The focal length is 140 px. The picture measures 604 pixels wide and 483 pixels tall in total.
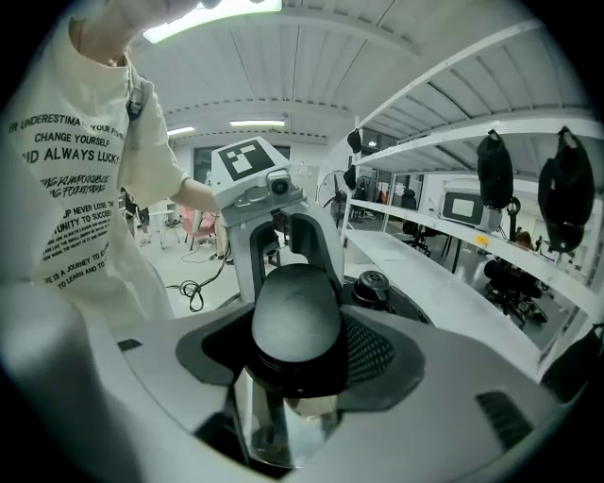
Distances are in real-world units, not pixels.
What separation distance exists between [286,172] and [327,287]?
0.12 m

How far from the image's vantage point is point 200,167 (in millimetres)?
4139

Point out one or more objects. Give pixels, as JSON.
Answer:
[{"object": "handle", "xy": [294, 316]}]

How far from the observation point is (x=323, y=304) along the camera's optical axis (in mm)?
87

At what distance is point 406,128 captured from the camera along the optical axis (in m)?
1.04

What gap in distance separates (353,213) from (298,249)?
4934mm

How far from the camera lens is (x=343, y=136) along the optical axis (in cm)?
332.0

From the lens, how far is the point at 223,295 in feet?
4.81

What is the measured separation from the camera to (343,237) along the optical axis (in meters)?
1.76

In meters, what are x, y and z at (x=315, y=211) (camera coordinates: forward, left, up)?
(0.161, -0.019, 0.029)

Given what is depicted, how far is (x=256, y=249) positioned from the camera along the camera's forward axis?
14.1 centimetres

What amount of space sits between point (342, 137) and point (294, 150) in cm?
150.0

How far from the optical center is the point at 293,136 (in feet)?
12.98

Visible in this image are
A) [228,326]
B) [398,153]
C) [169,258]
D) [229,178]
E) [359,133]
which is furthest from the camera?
[169,258]

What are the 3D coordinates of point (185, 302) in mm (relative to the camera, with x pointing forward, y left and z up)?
(1228, 1237, -708)

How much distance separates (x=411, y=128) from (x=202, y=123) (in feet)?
14.67

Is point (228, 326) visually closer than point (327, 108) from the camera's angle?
Yes

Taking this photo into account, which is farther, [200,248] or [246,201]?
[200,248]
